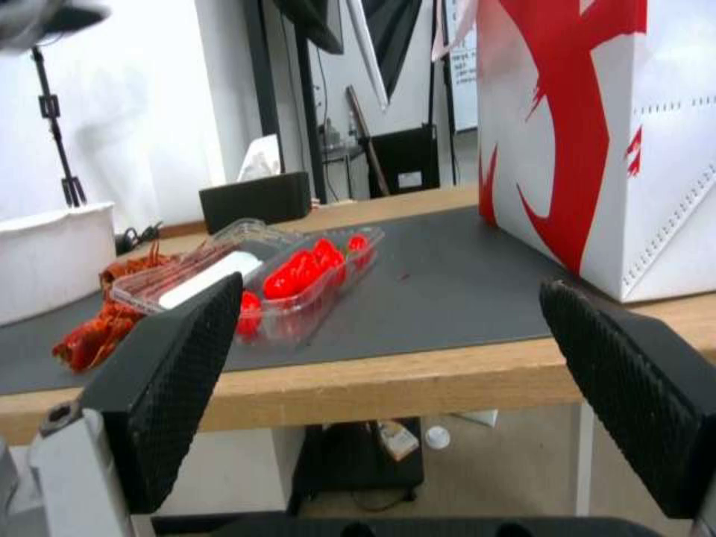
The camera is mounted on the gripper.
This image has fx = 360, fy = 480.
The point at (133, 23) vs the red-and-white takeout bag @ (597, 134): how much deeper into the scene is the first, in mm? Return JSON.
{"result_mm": 592}
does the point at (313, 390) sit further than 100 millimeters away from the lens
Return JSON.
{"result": true}
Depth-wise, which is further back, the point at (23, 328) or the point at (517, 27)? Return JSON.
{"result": "point at (23, 328)"}
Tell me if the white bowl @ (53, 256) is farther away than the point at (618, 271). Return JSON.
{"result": true}
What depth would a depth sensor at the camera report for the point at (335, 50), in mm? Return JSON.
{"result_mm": 1536}
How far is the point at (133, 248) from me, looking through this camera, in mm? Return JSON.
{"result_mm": 816}
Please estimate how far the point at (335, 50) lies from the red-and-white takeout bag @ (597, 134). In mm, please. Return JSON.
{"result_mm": 1455}
